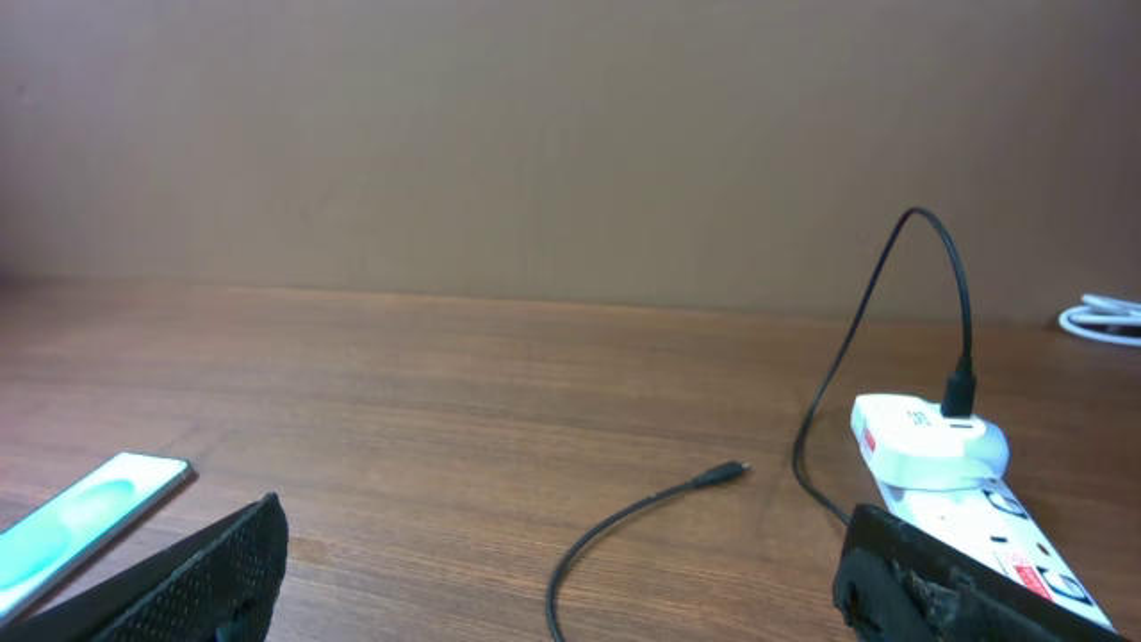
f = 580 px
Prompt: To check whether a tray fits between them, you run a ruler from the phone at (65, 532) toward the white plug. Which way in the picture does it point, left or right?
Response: right

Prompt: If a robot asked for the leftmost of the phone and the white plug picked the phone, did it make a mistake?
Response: no

